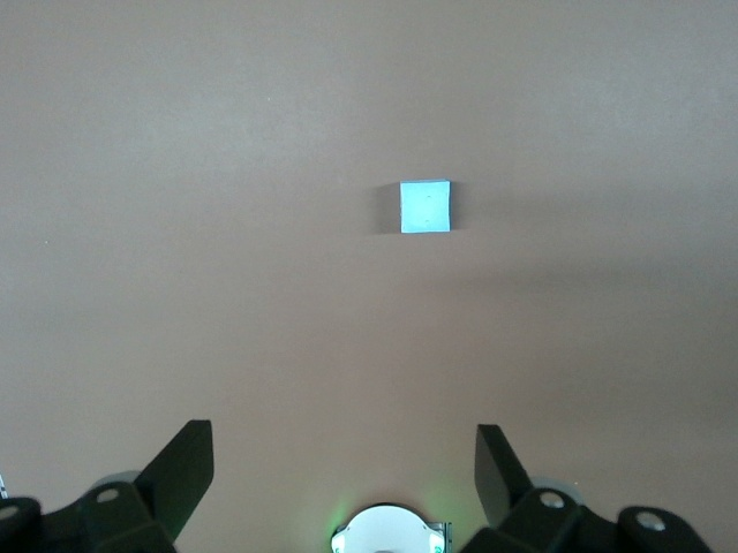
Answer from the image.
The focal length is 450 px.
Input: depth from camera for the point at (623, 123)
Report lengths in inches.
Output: Its depth is about 22.2 inches.
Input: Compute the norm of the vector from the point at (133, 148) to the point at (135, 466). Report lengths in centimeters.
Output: It comes to 50.8 centimeters.
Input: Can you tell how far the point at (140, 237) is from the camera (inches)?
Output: Depth: 24.8 inches.
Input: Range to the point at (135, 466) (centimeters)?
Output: Close to 73.2 centimeters.
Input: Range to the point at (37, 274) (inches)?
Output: Somewhere near 25.6 inches.
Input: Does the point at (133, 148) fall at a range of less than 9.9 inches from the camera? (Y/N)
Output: N
